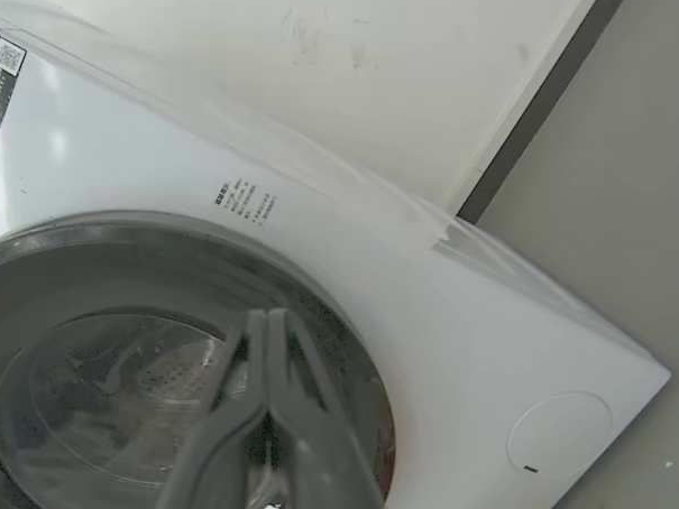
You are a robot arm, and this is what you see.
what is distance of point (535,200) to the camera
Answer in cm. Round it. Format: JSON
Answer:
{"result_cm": 103}
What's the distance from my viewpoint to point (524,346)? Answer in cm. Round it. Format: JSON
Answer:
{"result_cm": 56}
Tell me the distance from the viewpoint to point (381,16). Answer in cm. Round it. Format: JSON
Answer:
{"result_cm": 101}
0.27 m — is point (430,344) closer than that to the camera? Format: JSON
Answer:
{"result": false}
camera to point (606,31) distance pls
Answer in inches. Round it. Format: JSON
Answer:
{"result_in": 42}
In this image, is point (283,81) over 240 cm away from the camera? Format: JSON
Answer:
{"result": false}
